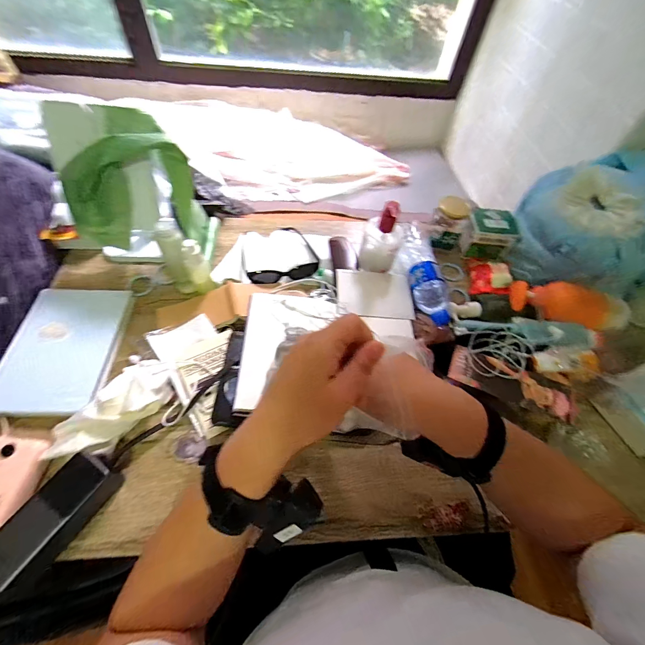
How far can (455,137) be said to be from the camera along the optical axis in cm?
116.6

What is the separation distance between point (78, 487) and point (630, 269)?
3.480 feet

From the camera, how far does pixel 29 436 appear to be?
0.40m

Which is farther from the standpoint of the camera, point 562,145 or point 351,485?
point 562,145

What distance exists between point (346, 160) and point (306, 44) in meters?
1.89

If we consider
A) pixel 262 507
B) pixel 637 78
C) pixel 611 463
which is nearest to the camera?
pixel 262 507

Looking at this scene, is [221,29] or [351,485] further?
[221,29]

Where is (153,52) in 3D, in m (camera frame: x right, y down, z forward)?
(-0.531, -0.852, 0.982)

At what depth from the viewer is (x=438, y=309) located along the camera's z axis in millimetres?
570

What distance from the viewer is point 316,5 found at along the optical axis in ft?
6.47

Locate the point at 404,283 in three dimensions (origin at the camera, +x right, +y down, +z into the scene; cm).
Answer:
(15.7, -7.5, 59.9)

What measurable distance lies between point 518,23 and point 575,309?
847 mm

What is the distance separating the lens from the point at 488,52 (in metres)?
0.97

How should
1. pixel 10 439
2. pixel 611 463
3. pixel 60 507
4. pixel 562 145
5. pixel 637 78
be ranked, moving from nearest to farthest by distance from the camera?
pixel 60 507, pixel 10 439, pixel 611 463, pixel 637 78, pixel 562 145

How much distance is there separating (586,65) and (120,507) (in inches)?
46.78

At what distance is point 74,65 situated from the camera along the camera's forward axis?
0.96 meters

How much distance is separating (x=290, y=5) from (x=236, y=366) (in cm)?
250.4

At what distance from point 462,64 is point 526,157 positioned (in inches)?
20.27

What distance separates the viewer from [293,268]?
0.60 meters

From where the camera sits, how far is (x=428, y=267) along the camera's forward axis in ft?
1.91

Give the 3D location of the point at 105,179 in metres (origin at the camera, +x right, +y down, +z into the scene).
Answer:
(-0.330, -0.218, 0.474)

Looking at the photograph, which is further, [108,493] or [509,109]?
[509,109]

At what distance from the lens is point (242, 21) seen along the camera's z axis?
1979mm
